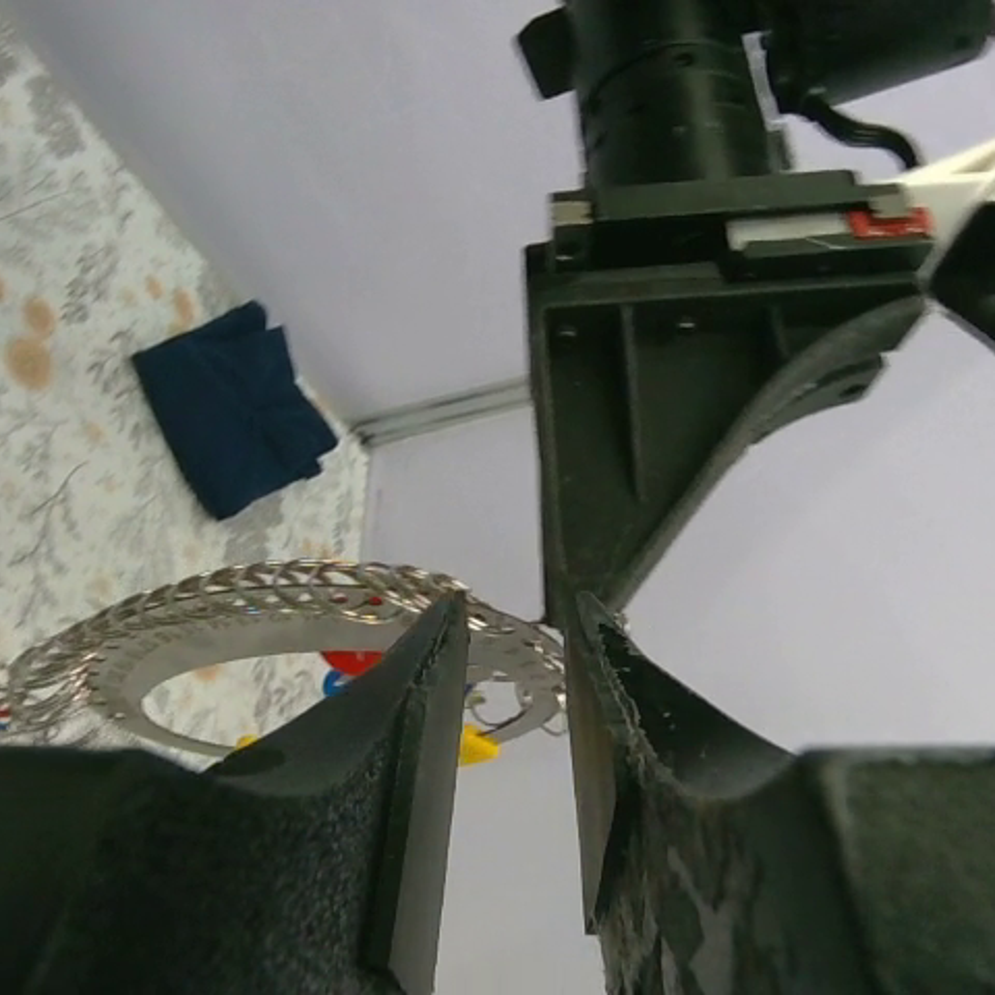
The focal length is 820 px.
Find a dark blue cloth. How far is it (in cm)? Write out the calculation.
Position in the image: (239, 425)
Endpoints: (198, 329), (275, 490)
Span in the image = √((275 − 198)² + (490 − 329)²) = 178 px
Real span ≈ 16.3 cm
Distance = focal length × real span / span in the image = 820 × 16.3 / 178 = 75.1 cm
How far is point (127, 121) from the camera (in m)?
0.74
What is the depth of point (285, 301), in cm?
93.6
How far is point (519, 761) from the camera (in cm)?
81.5
